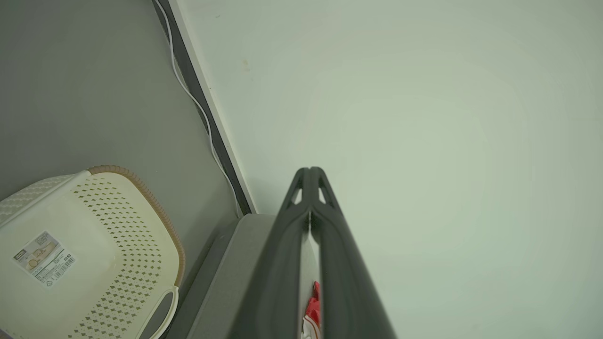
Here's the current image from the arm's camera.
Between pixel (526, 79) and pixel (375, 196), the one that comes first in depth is pixel (526, 79).
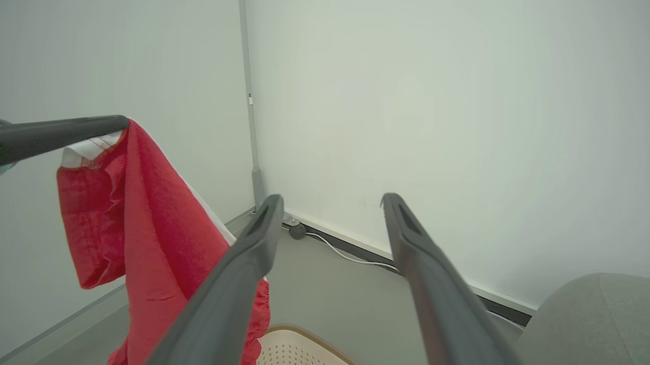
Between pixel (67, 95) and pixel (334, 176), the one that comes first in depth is pixel (67, 95).
